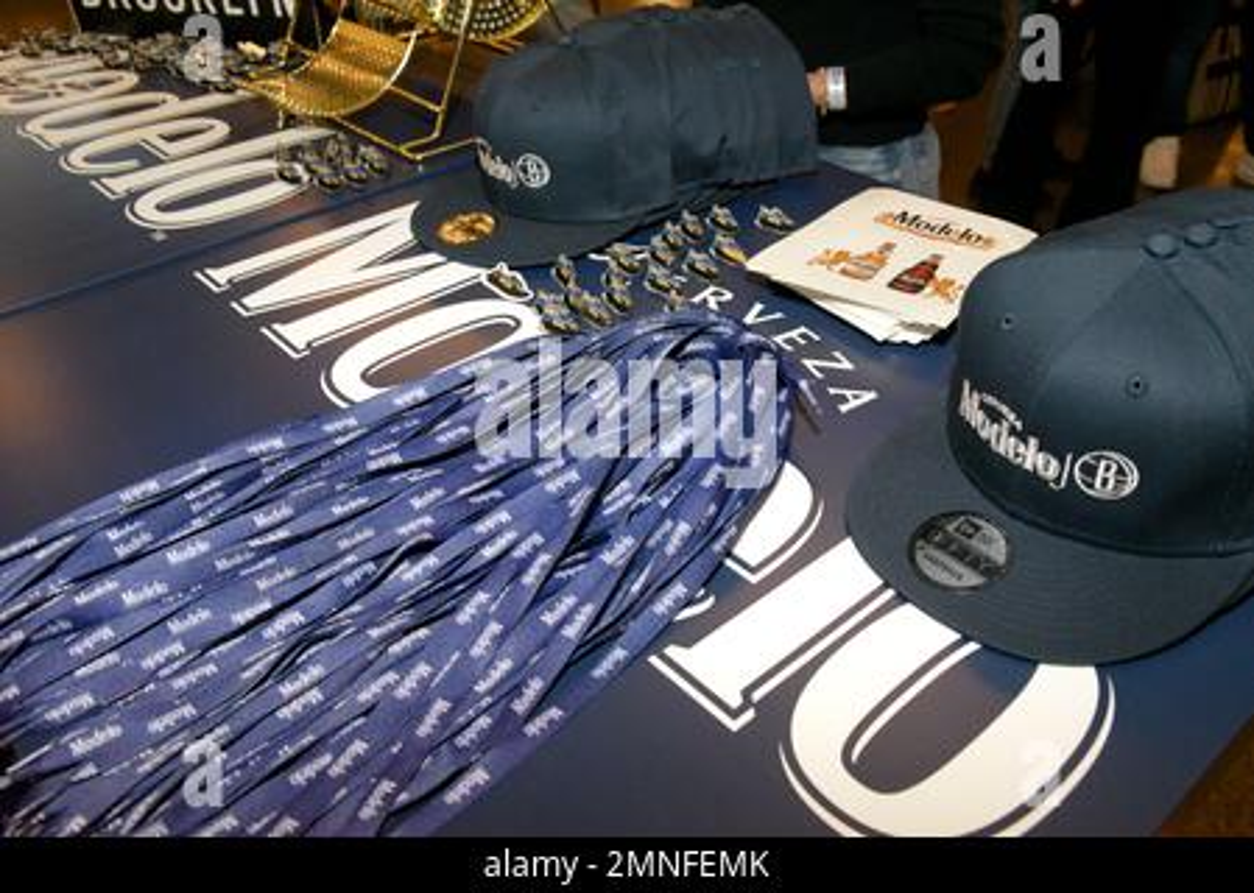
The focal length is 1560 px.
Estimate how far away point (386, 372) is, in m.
0.96
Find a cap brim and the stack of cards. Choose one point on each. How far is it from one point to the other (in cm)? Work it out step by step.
Cap brim: at (504, 230), depth ~ 107.4 cm
Stack of cards: at (892, 263), depth ~ 98.6 cm
Gap across the image ~ 25.4 cm
Depth gap = 107.4 - 98.6 = 8.8 cm
Distance = sqrt(gap across the image**2 + depth gap**2) = sqrt(25.4**2 + 8.8**2) = 26.9 cm
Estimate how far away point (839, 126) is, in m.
1.20
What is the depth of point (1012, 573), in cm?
77.3
